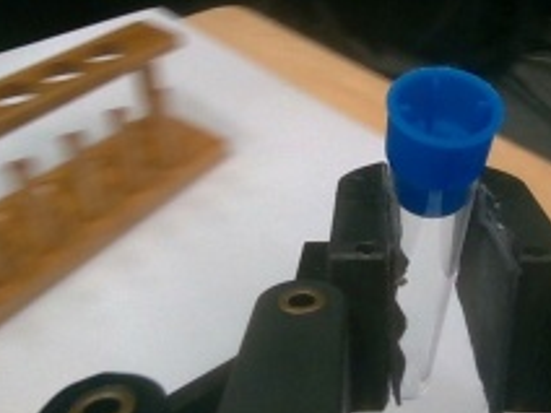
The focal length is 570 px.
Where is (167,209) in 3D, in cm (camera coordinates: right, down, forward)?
(-6.7, 0.1, 37.7)

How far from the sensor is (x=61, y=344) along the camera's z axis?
1.006ft

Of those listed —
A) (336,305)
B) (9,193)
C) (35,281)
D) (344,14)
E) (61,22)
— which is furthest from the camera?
(344,14)

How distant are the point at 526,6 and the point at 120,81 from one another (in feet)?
4.397

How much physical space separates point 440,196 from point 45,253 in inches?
11.73

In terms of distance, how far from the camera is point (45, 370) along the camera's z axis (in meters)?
0.295

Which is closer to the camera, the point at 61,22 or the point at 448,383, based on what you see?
the point at 448,383

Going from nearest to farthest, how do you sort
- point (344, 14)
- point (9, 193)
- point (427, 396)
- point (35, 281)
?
point (427, 396)
point (35, 281)
point (9, 193)
point (344, 14)

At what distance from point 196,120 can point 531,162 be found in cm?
27.2

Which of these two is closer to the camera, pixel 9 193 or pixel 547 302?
pixel 547 302

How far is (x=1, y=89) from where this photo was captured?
325 mm

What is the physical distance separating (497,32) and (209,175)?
4.803ft

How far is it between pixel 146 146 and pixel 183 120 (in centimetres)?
3.7

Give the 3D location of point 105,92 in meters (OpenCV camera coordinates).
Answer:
(-0.133, -0.092, 0.477)

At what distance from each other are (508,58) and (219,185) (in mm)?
1471

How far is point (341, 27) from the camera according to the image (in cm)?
159.6

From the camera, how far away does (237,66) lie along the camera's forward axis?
51.3 centimetres

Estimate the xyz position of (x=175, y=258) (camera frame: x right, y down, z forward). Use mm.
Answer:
(-56, 30, 346)

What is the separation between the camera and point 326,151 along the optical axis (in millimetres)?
419

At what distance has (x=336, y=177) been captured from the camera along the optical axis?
1.302 ft

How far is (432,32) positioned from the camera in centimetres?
148.0

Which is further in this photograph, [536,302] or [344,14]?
[344,14]

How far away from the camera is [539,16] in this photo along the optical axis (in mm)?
1636
